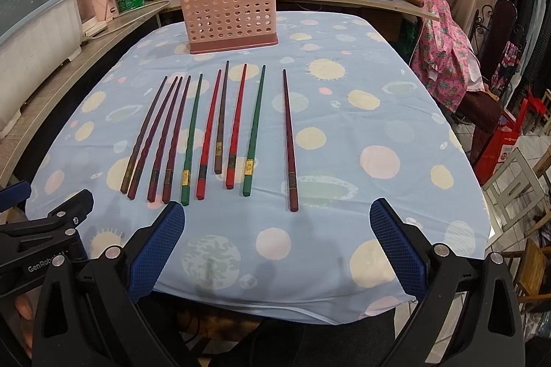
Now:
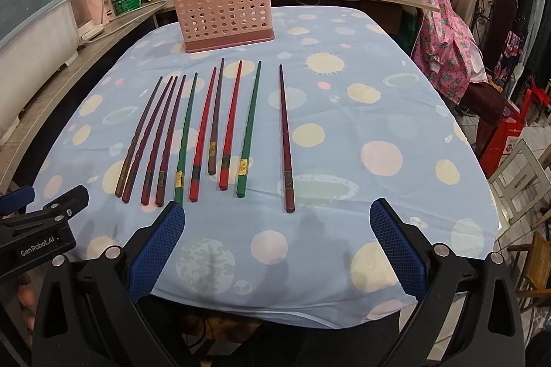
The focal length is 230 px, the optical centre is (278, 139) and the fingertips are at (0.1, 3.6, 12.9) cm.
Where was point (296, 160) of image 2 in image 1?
[299, 162]
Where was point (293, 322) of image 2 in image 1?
[291, 318]
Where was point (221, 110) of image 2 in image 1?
[226, 112]
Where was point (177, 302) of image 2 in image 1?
[181, 298]
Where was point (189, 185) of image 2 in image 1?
[195, 183]
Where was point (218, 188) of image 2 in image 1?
[224, 186]
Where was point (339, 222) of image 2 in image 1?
[339, 221]
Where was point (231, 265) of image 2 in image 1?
[237, 261]
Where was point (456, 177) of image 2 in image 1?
[450, 182]
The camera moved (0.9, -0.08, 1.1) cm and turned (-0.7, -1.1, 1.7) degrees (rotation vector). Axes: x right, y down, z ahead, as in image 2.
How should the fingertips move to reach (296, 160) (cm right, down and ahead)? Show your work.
Same point in image 1: (299, 162)
Lens distortion: small
Corrected for the turn = (299, 162) rotated by (0.7, 1.1, -1.7) degrees = (304, 159)
Parallax in x = 304 − 296 = 8 px, too small to triangulate
Estimated depth ≈ 22.9 cm
Right of the camera = (x − centre x) × depth ÷ focal length = (296 − 278) × 22.9 ÷ 230 = 1.8 cm
Down from the camera = (y − centre y) × depth ÷ focal length = (160 − 139) × 22.9 ÷ 230 = 2.1 cm
Offset = (right, down, depth) − fingertips = (1.8, 2.1, 22.9) − (0.1, 3.6, 12.9) = (1.7, -1.5, 10.0) cm
Is that point where the fingertips would close? no
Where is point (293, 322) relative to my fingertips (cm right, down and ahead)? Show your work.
Same point in image 1: (291, 318)
Lens distortion: too large to triangulate
Estimated depth ≈ 13.6 cm
Right of the camera ≈ 1.2 cm
Down from the camera ≈ 14.3 cm
Offset = (right, down, depth) − fingertips = (1.2, 14.3, 13.6) − (0.1, 3.6, 12.9) = (1.1, 10.7, 0.7) cm
Is that point where the fingertips would close? no
